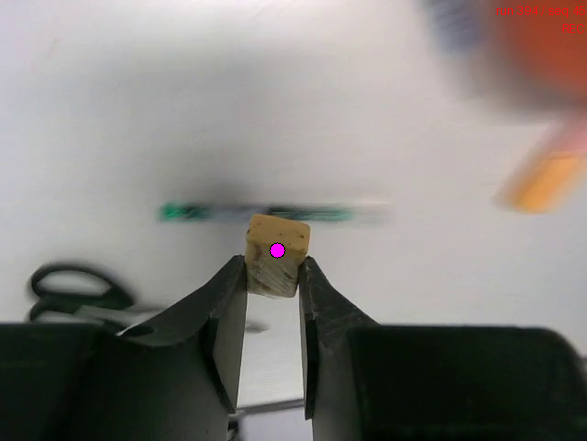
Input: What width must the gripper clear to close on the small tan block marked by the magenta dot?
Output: 2.1 cm
